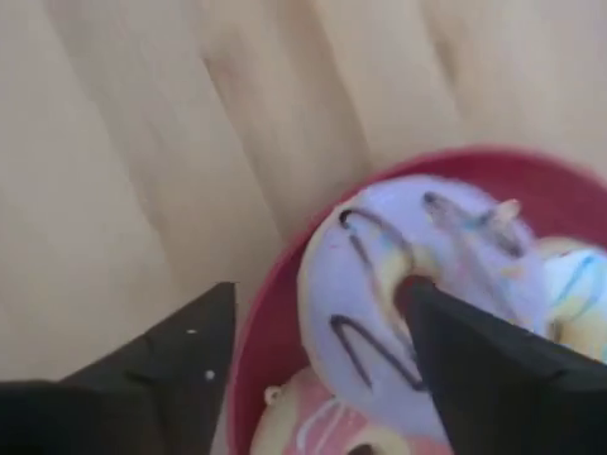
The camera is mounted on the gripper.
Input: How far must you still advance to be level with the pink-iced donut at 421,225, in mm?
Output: Approximately 12 mm.
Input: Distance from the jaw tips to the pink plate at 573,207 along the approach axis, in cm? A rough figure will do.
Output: Looks like 5 cm.
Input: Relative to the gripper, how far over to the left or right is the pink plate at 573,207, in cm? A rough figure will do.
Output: About 10 cm right, I think.
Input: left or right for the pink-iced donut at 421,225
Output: Hmm, right.
